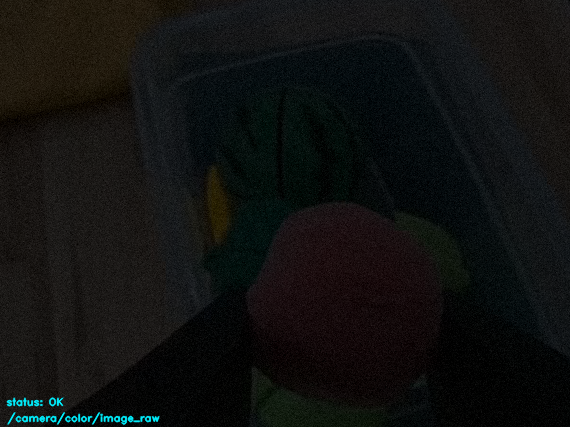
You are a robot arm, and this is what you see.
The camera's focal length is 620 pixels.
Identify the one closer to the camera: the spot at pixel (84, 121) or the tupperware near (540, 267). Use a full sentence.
In the depth comparison of the spot at pixel (84, 121) and the tupperware near (540, 267), the closer one is the tupperware near (540, 267).
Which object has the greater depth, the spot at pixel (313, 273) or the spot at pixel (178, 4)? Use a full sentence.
Checking the spot at pixel (313, 273) against the spot at pixel (178, 4), the farther from the camera turns out to be the spot at pixel (178, 4).
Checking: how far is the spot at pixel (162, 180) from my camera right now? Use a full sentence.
Relative to the camera, the spot at pixel (162, 180) sits at a depth of 20.4 cm.
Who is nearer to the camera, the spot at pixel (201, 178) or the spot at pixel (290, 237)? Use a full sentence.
Of the spot at pixel (201, 178) and the spot at pixel (290, 237), the shallower in depth is the spot at pixel (290, 237).
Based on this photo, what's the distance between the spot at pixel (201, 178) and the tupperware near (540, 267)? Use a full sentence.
The straight-line distance between the spot at pixel (201, 178) and the tupperware near (540, 267) is 15.8 cm.
